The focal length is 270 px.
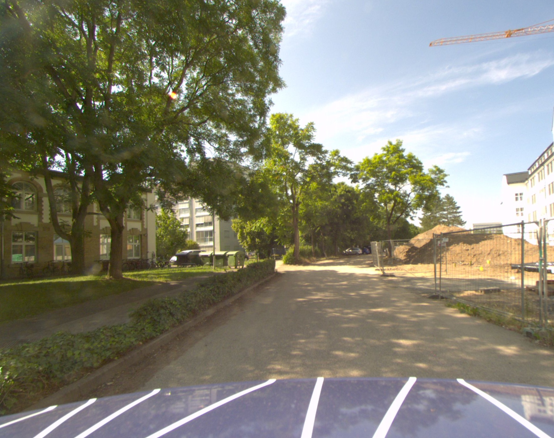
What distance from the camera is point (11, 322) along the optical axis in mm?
7314

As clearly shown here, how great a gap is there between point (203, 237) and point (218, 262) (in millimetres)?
35286

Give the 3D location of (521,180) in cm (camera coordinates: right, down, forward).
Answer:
(6275, -1019, 6159)

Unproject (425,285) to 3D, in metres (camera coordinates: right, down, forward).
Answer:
(6.95, 3.05, 11.50)

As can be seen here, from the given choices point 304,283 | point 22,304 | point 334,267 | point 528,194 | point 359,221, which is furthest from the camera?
point 528,194

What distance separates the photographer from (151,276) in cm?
1724

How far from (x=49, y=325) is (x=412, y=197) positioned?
26058 mm

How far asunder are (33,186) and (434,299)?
26719 mm

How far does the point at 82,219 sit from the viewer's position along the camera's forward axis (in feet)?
63.0

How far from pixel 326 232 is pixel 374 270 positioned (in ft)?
55.2

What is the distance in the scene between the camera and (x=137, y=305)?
28.0 feet

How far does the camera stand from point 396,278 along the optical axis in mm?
14026

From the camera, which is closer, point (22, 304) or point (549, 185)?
point (22, 304)

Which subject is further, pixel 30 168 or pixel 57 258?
pixel 57 258

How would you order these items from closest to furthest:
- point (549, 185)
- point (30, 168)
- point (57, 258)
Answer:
point (30, 168)
point (57, 258)
point (549, 185)

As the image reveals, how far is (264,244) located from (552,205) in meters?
54.2

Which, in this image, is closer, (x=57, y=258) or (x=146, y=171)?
(x=146, y=171)

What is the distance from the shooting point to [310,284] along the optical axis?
41.8 feet

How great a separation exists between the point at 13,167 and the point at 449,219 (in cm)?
8353

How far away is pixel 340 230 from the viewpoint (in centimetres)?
3691

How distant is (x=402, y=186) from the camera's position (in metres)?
28.0

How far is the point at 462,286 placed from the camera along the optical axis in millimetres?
10342

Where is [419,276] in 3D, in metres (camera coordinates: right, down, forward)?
(8.04, 3.20, 14.01)
